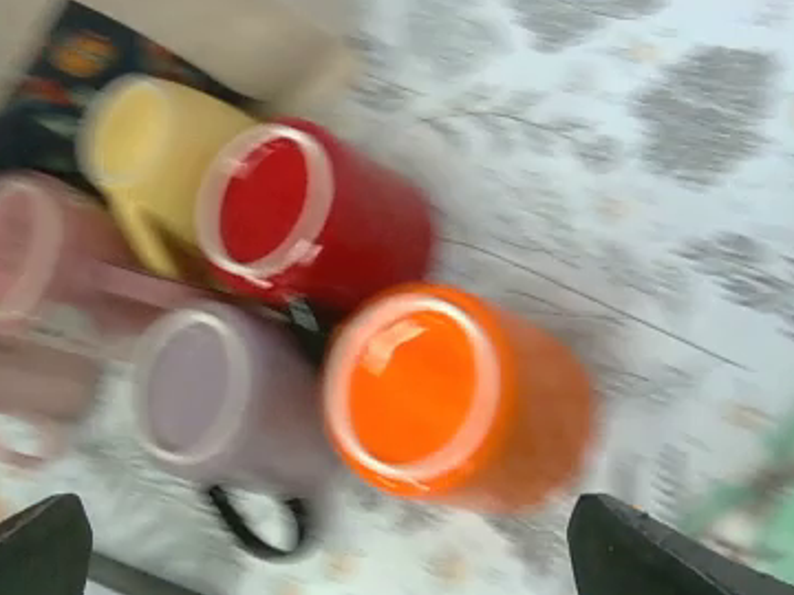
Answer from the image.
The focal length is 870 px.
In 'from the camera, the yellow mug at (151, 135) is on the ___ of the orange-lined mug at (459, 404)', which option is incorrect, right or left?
right

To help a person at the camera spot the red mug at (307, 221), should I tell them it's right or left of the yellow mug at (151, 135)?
right

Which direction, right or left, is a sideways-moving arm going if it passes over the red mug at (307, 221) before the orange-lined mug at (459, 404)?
right

